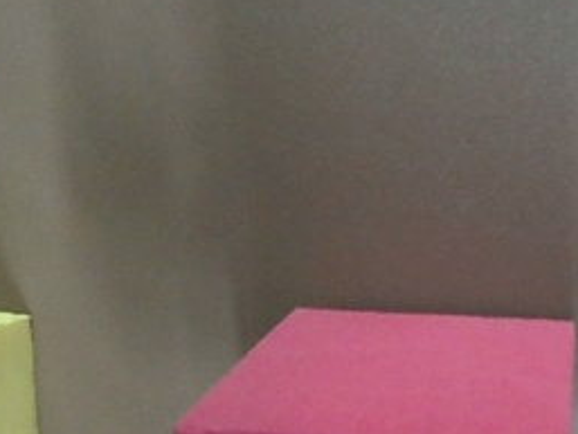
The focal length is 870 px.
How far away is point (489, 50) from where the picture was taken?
17.1 cm

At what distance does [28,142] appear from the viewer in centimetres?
21.0

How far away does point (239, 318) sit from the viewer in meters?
0.20

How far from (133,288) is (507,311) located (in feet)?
0.28

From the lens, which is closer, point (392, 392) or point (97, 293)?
point (392, 392)

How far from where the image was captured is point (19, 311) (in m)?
0.22

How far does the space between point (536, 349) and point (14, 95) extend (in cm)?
12.9

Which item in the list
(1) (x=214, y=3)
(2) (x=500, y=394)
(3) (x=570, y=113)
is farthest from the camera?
(1) (x=214, y=3)

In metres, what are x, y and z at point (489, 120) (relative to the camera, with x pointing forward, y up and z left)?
(0.173, 0.020, -0.040)

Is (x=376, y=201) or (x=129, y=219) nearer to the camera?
(x=376, y=201)

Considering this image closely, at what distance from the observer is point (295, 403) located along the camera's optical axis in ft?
0.46

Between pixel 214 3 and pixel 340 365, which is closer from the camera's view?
pixel 340 365

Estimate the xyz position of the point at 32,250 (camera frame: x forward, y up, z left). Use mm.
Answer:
(214, -8, 58)

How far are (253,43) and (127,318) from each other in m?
0.07

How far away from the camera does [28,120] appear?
0.21m

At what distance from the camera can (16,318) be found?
0.702ft

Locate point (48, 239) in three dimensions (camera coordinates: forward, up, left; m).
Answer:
(0.212, -0.005, 0.054)

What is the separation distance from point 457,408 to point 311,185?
0.07m

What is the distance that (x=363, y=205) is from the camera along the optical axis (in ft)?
0.60

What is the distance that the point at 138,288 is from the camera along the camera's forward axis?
205 millimetres

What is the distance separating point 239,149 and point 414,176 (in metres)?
0.04

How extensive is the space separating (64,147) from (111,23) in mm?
30

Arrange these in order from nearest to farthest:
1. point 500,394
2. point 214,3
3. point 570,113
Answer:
point 500,394 → point 570,113 → point 214,3
